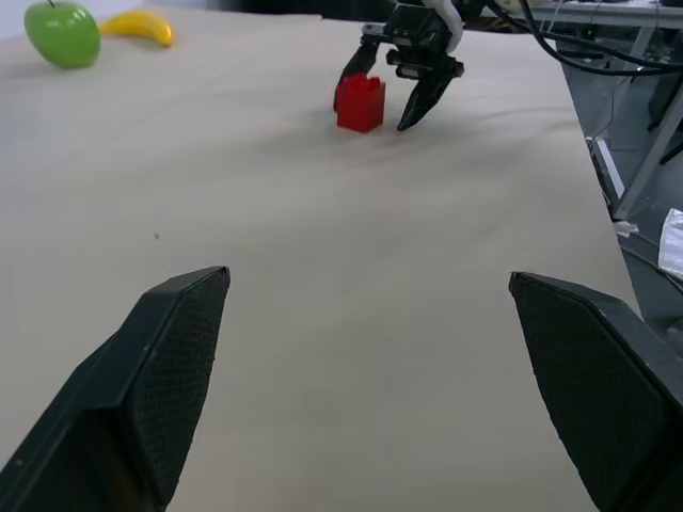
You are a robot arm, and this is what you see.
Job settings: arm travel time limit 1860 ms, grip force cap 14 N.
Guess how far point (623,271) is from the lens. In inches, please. Somewhere near 8.8 inches.
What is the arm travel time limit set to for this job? 1860 ms
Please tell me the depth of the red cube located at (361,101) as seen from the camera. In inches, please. The camera is 14.3 inches from the red cube located at (361,101).
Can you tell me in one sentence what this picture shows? Two dark gripper jaws frame a pale tabletop where another robot gripper is at a red block, with a green apple and a yellow banana off to the left.
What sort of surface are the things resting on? A pale, flat tabletop
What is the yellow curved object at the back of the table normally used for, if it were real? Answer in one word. Eating
